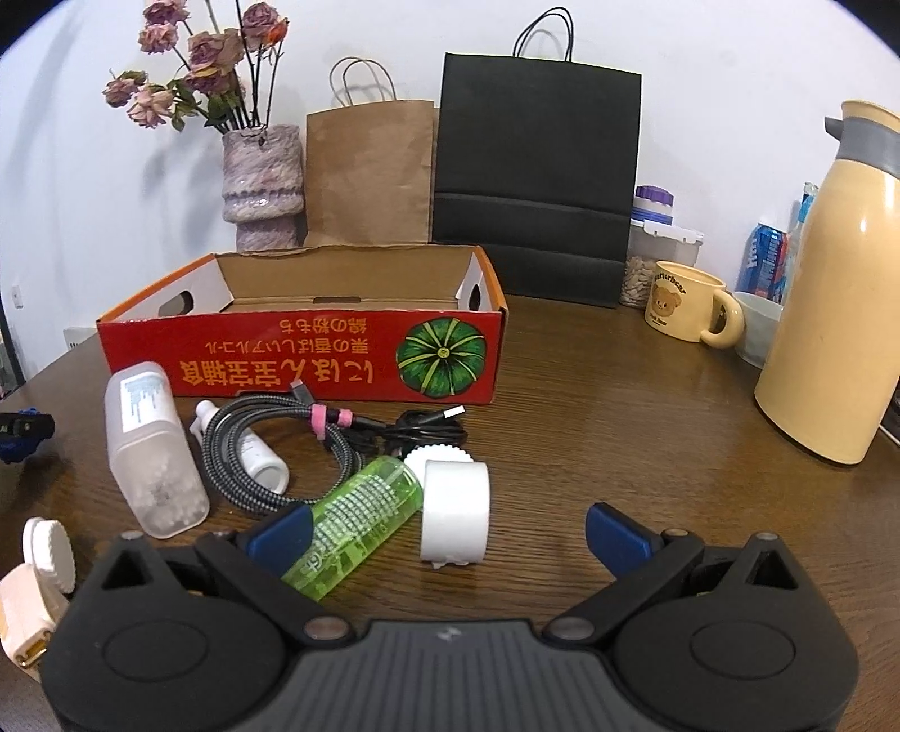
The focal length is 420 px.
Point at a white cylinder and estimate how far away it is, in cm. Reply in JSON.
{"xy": [456, 521], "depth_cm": 16.1}
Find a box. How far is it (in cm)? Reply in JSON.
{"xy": [304, 361], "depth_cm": 27.9}
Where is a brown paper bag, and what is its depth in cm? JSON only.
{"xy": [372, 175], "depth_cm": 53.5}
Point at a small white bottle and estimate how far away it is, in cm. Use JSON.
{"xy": [259, 456], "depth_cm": 19.8}
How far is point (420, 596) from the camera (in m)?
0.171
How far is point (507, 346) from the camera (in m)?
0.397
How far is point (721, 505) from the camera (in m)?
0.221
